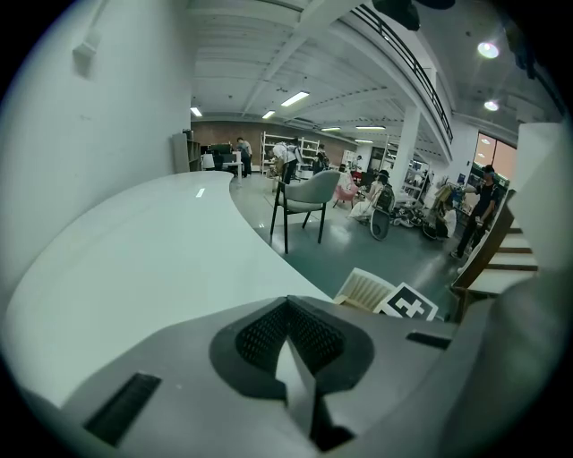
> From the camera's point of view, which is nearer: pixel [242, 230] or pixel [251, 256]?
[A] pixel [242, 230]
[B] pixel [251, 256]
B
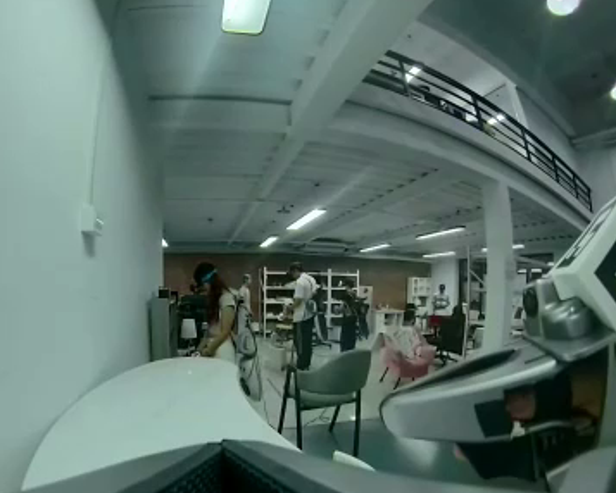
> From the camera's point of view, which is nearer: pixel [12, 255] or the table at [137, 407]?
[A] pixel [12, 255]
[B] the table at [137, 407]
A
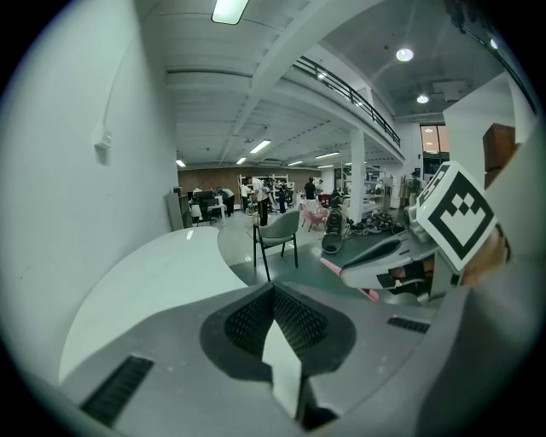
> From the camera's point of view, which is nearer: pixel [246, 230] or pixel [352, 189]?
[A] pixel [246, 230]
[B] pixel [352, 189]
B
